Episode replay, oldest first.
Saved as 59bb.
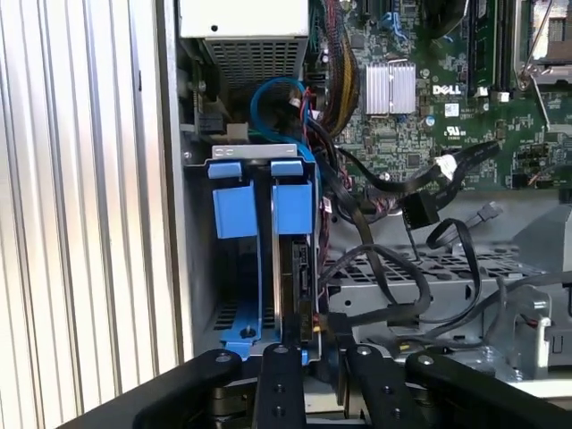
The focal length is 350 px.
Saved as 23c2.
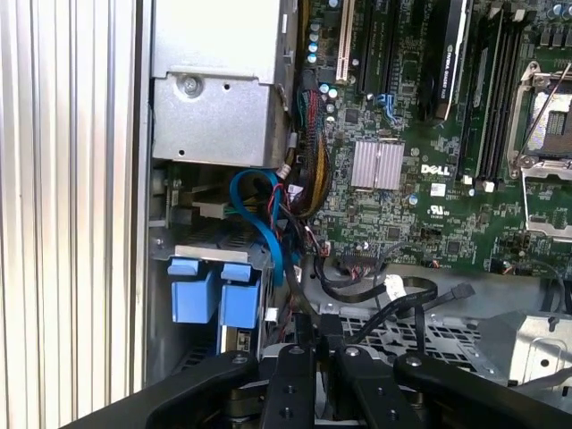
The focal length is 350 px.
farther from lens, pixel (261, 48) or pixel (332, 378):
Pixel (261, 48)
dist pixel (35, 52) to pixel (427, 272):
45.4 cm
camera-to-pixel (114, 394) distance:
40.8 cm
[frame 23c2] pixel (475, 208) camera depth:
32.7 cm
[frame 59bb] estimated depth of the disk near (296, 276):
19.6 cm
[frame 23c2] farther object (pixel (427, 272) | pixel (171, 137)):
Pixel (427, 272)
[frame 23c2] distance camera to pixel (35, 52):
35.6 cm
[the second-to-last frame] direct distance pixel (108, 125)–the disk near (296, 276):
25.1 cm
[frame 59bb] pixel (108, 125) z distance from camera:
33.2 cm
